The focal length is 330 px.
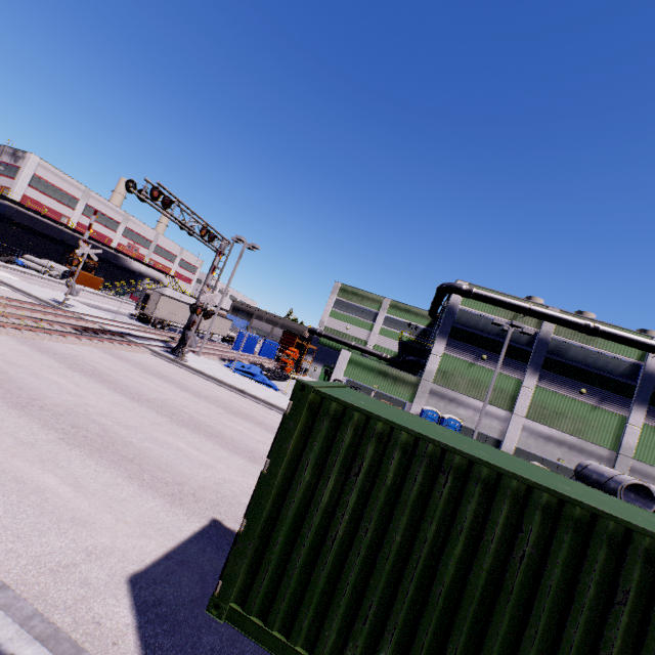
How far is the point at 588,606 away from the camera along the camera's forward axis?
8.60 feet

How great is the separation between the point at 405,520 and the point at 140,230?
2960 inches

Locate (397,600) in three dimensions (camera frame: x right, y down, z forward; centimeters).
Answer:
(62, 242, 290)

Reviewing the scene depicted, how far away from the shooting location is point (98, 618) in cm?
398

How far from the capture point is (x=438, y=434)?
3.64 meters

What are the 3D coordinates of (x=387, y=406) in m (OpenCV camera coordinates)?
(0.85, 1.13, 4.67)

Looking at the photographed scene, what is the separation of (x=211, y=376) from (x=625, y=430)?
3214 cm

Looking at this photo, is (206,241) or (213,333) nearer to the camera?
(206,241)

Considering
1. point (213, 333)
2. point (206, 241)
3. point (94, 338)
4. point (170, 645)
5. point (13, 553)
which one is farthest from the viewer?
point (213, 333)

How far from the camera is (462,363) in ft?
98.3

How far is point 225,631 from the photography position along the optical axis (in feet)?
14.6

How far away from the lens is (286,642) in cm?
303

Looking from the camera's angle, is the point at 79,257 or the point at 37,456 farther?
the point at 79,257

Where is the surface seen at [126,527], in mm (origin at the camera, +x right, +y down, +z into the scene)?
(-3440, 3422, 5602)

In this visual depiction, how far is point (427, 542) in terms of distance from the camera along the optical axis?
294 cm

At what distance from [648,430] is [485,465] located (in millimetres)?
34278

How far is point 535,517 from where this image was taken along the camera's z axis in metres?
2.78

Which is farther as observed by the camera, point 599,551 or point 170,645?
point 170,645

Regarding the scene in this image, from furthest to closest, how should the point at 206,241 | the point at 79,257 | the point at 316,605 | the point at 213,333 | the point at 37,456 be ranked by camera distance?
the point at 213,333 > the point at 79,257 > the point at 206,241 > the point at 37,456 > the point at 316,605

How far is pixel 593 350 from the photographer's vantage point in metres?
28.0

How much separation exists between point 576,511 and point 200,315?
2155 cm

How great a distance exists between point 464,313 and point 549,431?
1205 cm

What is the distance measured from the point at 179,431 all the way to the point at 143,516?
15.4 feet
